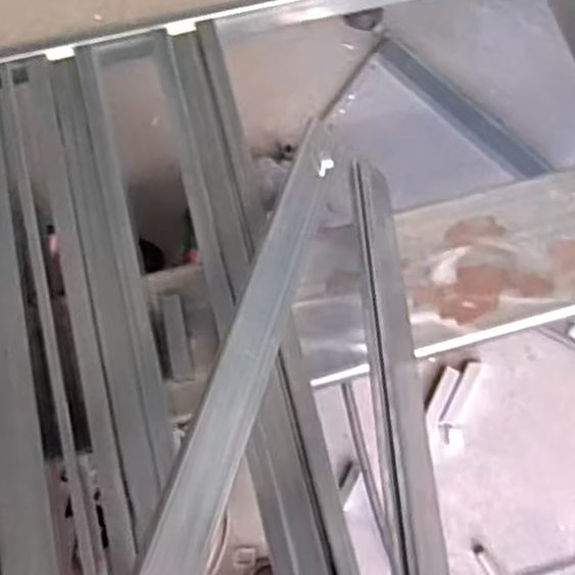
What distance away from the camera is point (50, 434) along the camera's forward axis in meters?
0.685

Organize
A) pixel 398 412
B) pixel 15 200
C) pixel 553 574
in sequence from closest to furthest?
pixel 398 412, pixel 553 574, pixel 15 200

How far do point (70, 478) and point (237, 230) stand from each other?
0.270m

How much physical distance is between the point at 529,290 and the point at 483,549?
740 millimetres

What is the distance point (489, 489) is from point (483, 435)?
0.295 ft

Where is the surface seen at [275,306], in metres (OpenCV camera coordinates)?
(-0.010, 0.015, 0.642)

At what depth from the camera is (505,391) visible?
1412mm

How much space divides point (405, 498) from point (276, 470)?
169mm

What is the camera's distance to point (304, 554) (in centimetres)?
66.6

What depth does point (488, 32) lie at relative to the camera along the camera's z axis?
164.9 centimetres

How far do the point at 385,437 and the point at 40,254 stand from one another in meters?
0.366

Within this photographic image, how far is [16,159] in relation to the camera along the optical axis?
746 mm

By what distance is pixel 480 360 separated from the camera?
1424mm

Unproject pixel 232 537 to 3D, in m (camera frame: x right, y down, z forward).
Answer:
(-0.069, 0.312, 1.001)

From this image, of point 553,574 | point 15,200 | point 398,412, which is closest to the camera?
point 398,412

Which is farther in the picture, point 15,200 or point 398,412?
point 15,200

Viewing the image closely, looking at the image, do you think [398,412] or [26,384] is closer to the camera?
[398,412]

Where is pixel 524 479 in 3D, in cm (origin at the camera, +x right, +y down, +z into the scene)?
(40.7, 32.7, 136.5)

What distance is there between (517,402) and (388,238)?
2.582 feet

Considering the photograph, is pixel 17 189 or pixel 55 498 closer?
pixel 55 498

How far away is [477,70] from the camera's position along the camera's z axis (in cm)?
169.8

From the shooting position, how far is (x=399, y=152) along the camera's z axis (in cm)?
160.2

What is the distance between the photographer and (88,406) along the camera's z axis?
687 millimetres
